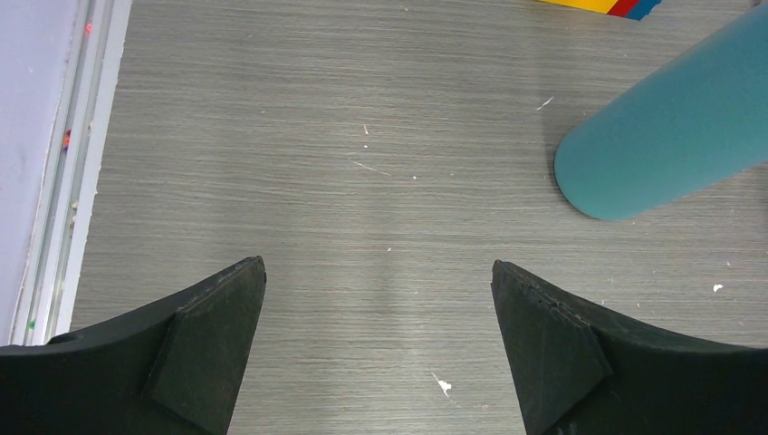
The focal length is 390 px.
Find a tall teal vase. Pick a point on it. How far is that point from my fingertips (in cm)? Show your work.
Where the fingertips would meet: at (375, 266), depth ≈ 14.9 cm
Tall teal vase: at (678, 133), depth ≈ 24.4 cm
Ahead = object depth - fingertip depth = 24.4 - 14.9 = 9.5 cm
Right of the fingertips ≈ 18.9 cm
Down from the fingertips ≈ -7.2 cm
Straight-line distance = √(ahead² + right² + down²) = √(9.5² + 18.9² + (-7.2)²) = 22.3 cm
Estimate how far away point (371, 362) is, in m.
0.337
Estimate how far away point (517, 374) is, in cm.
12.2
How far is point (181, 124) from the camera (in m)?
0.370
